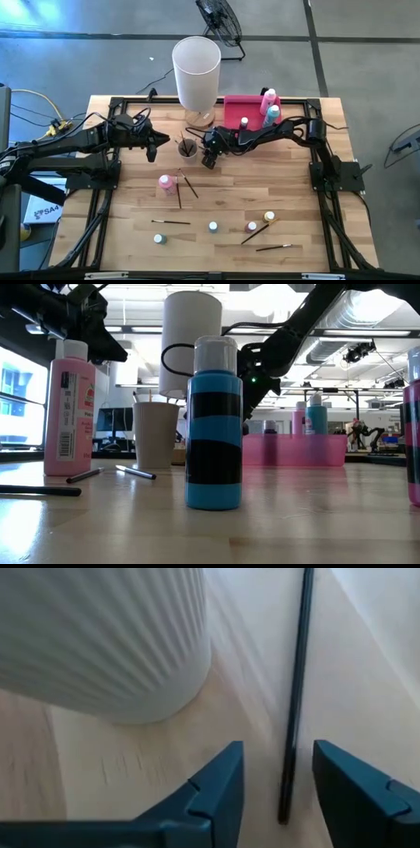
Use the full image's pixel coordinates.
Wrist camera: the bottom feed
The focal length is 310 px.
Operator: Looking at the wrist camera feed, what's the up/down separation between the thin dark paintbrush near (298, 671) and the gripper's pointing line? Reply in plain English.
Robot: About 1.1 inches up.
Operator: How far to the left or right of where the gripper is pointing is the thin dark paintbrush near (298, 671)? Reply in plain English.
Robot: Just about 0.2 inches to the right.
Operator: I need the approach-axis distance from the fingertips to the thin dark paintbrush near (298, 671). Reply in plain English.
Robot: About 0.4 inches.
